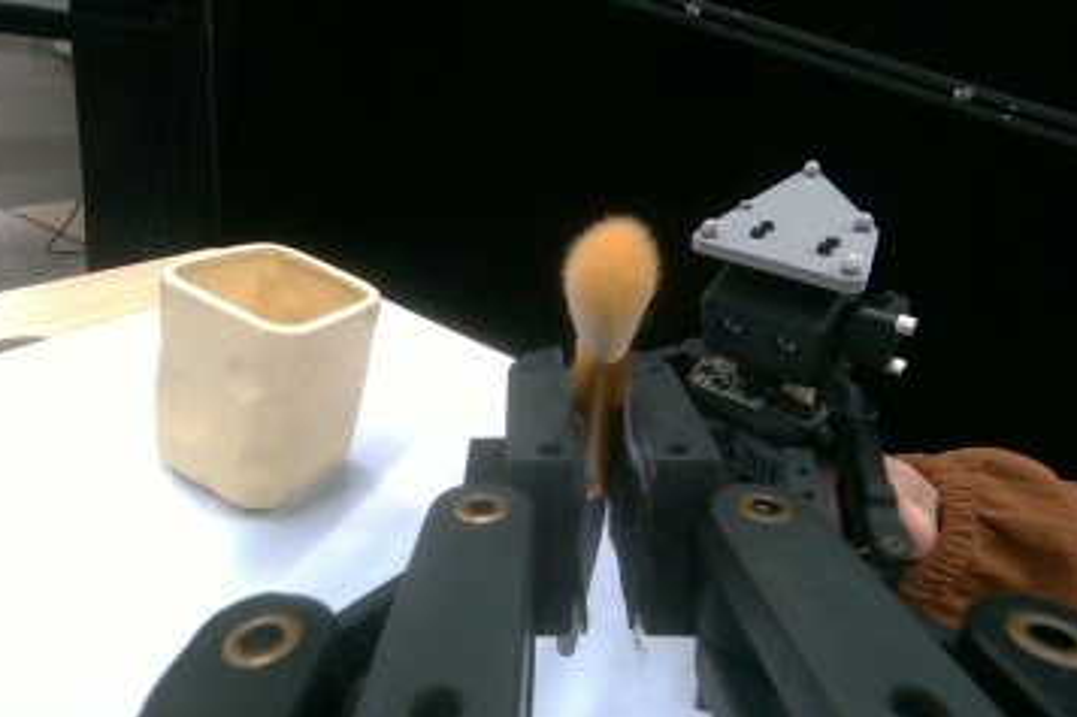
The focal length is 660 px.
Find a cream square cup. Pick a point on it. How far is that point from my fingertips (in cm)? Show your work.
Where the fingertips would meet: pixel (580, 406), depth ≈ 11.4 cm
Cream square cup: pixel (261, 370), depth ≈ 29.1 cm
Ahead = object depth - fingertip depth = 29.1 - 11.4 = 17.7 cm
Right of the fingertips ≈ -12.6 cm
Down from the fingertips ≈ -0.4 cm
Distance = sqrt(ahead^2 + right^2 + down^2) = sqrt(17.7^2 + (-12.6)^2 + (-0.4)^2) = 21.7 cm
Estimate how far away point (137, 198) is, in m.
1.29
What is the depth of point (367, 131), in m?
1.18
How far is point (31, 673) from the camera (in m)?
0.24
